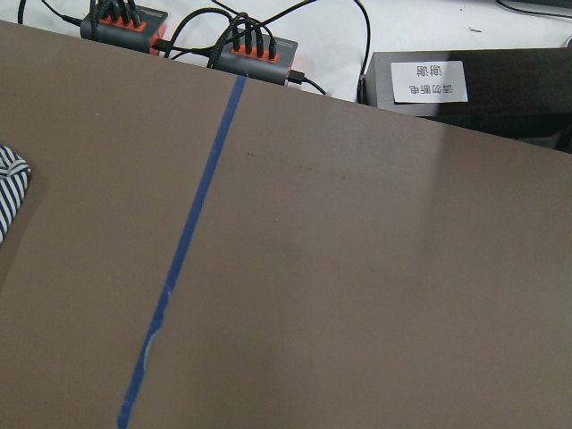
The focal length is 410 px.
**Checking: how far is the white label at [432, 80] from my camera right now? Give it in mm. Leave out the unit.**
450

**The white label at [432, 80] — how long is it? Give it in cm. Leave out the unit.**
7.9

